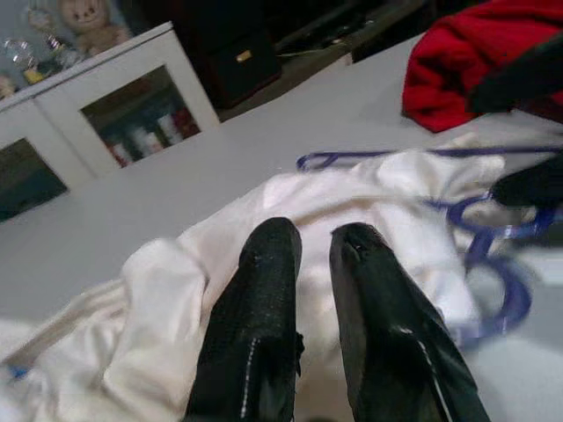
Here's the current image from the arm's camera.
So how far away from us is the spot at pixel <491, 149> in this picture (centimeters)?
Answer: 25.5 centimeters
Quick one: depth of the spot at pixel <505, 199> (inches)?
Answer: 6.3 inches
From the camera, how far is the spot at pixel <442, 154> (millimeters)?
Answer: 260 millimeters
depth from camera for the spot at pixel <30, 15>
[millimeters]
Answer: 1058 millimeters
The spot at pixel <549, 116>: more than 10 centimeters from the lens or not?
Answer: Yes
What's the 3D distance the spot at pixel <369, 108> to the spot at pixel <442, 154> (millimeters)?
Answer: 192 millimeters
